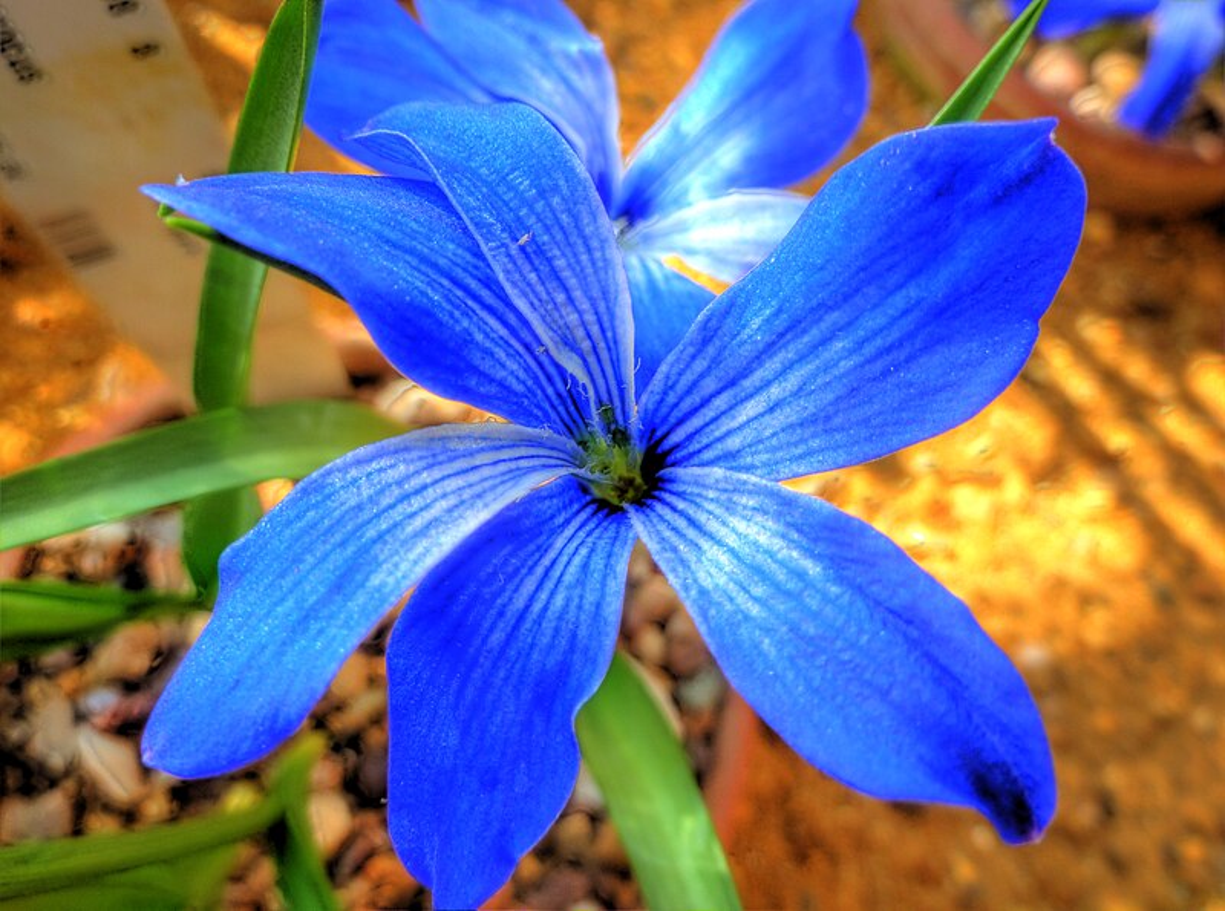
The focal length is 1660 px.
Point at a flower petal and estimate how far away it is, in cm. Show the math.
Location: (878, 306)
Endpoints: (672, 463), (1071, 163)
Size in the image = sqrt((1071 - 672)^2 + (463 - 163)^2) = 499 px
True size: about 3.0 cm
Depth = focal length * true size / size in the image = 1660 * 3.0 / 499 = 10.0 cm
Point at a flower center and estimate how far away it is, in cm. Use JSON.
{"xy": [614, 467], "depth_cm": 10.9}
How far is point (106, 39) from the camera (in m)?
0.123
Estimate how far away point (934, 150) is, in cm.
9.5
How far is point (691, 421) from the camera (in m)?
0.106
